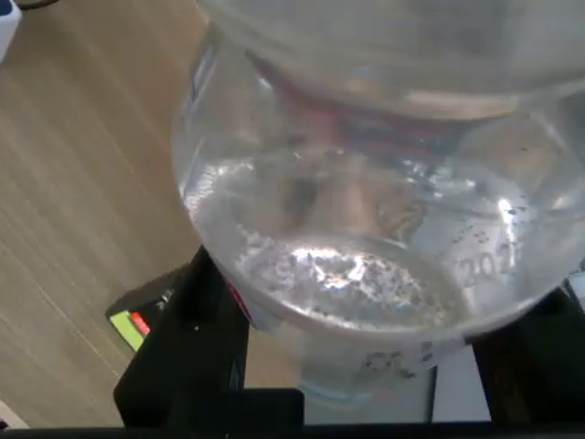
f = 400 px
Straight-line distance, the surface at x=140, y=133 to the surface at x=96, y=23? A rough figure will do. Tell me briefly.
About 13 cm apart.
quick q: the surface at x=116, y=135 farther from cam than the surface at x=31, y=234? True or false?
true
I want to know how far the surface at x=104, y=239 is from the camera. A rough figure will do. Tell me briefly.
Close to 37 cm.
